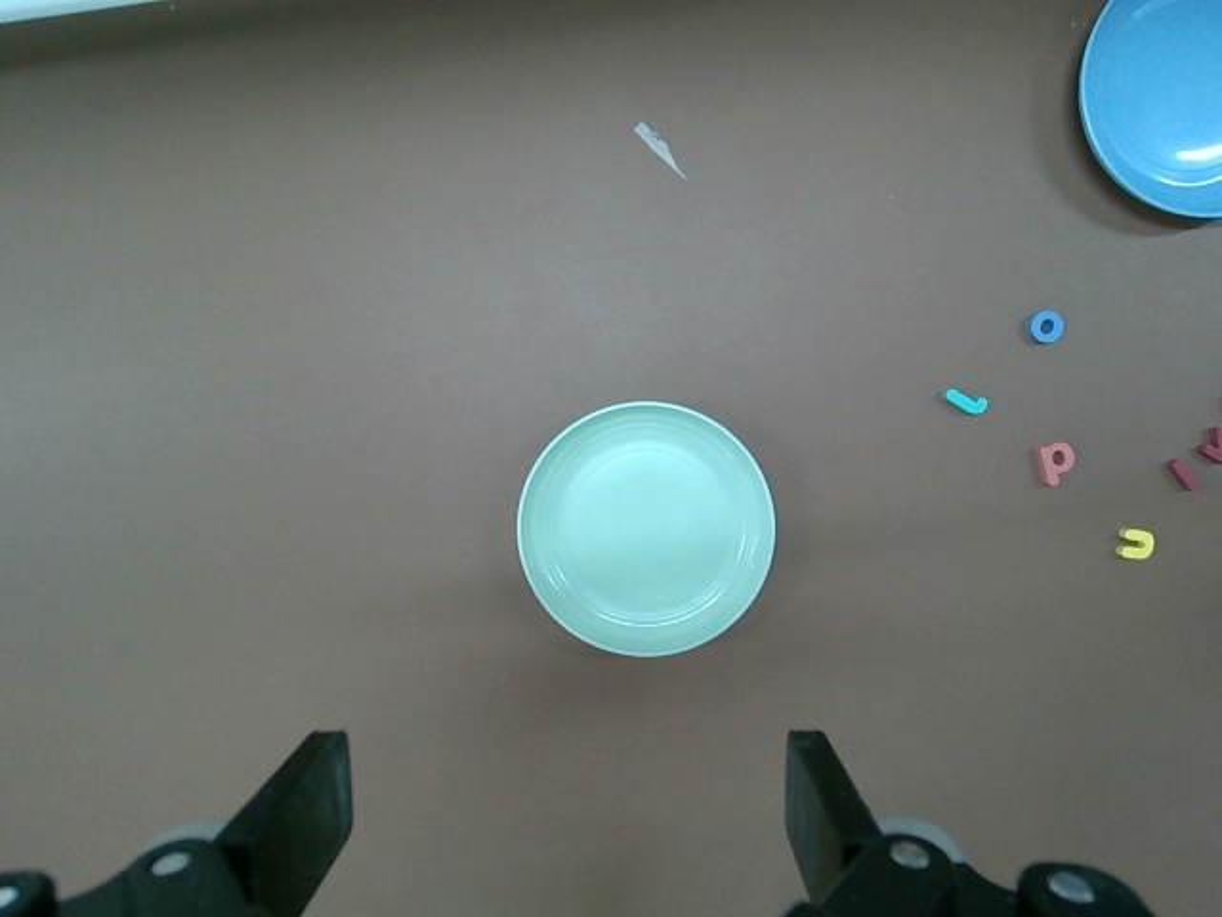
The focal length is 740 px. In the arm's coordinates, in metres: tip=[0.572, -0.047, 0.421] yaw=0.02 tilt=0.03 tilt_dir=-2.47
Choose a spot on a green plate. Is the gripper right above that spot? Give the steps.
Green plate: pixel (646, 520)
Where the gripper would land: (618, 487)
Gap right in the image ≈ 0.021 m
Gap up in the image ≈ -0.026 m
Image right, in the arm's axes = (cos(yaw), sin(yaw)) = (cos(0.02), sin(0.02)) = (1.000, 0.020)
Image up, in the arm's axes = (-sin(yaw), cos(yaw)) = (-0.020, 1.000)
Move = gap right · image right + gap up · image up = 0.021 · (1.000, 0.020) + (-0.026) · (-0.020, 1.000) = (0.022, -0.026) m
Target = tip + move = (0.572, -0.047) + (0.022, -0.026) = (0.594, -0.073) m
Distance to move = √(0.022² + (-0.026)²) = 0.034 m
Lined up (within 0.02 m)? 0.034 ≥ 0.02, so no
